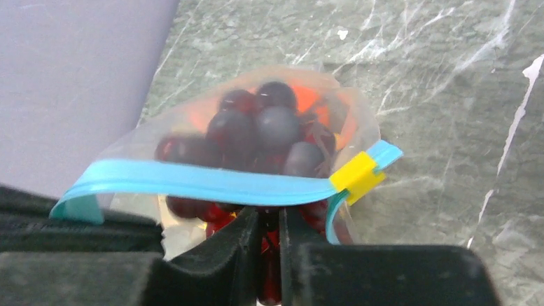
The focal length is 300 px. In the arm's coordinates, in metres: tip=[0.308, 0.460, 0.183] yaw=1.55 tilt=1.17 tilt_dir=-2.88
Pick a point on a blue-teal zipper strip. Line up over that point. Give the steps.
Blue-teal zipper strip: pixel (113, 176)
Going straight down, the gripper lands at: (273, 204)
Gap right in the picture ~ -0.008 m
Gap up in the picture ~ 0.003 m
Picture right, in the arm's axes = (cos(yaw), sin(yaw)) = (cos(1.55), sin(1.55)) = (0.021, 1.000)
Picture up, in the arm's axes = (-sin(yaw), cos(yaw)) = (-1.000, 0.021)
Move = gap right * picture right + gap up * picture up = -0.008 * (0.021, 1.000) + 0.003 * (-1.000, 0.021) = (-0.003, -0.008) m
Target = tip + move = (0.308, 0.460) + (-0.003, -0.008) = (0.305, 0.452) m
Distance to move = sqrt((-0.003)**2 + (-0.008)**2) = 0.009 m
Lined up already (within 0.02 m)? 0.009 < 0.02, so yes
